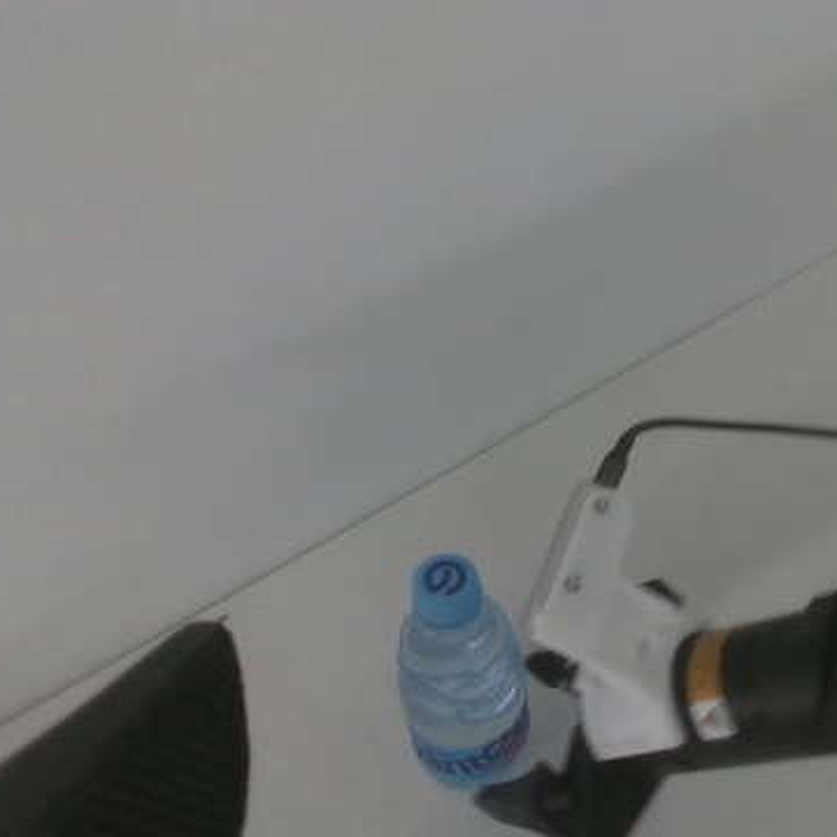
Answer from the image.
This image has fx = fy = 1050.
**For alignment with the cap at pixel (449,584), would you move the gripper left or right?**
Left

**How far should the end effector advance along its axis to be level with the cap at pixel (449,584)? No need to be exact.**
13 inches

